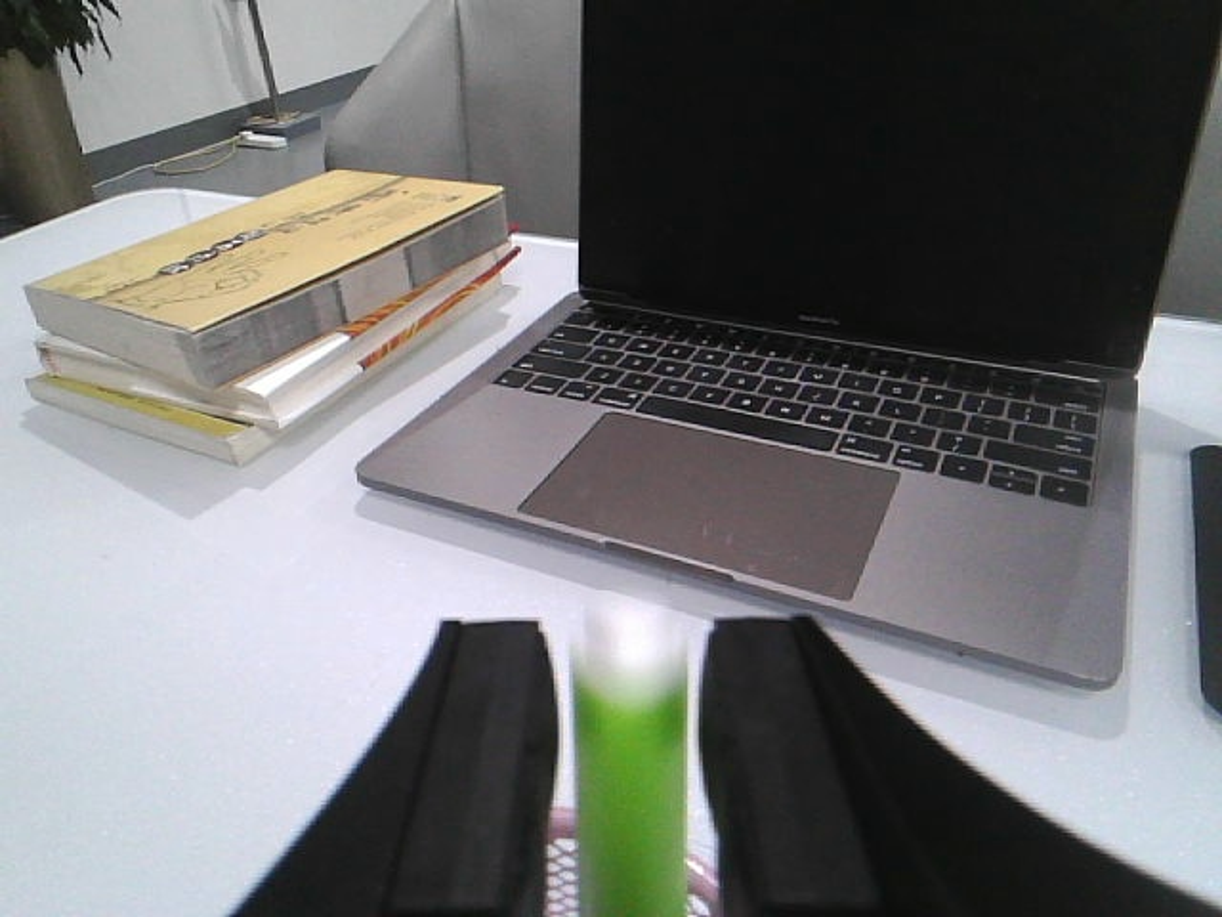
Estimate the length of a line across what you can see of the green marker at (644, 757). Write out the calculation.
Physical size ≈ 1.3 cm
Opposite edges: (577, 757), (684, 757)
Apparent size = 684 - 577 = 107 px
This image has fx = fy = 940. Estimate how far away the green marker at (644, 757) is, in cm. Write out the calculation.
Depth = focal length × physical size / apparent size = 940 × 1.3 / 107 = 11.4 cm
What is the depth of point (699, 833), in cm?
25.6
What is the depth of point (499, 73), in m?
0.920
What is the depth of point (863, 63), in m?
0.451
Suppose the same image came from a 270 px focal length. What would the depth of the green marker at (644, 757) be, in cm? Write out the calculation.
Depth = focal length × physical size / apparent size = 270 × 1.3 / 107 = 3.3 cm
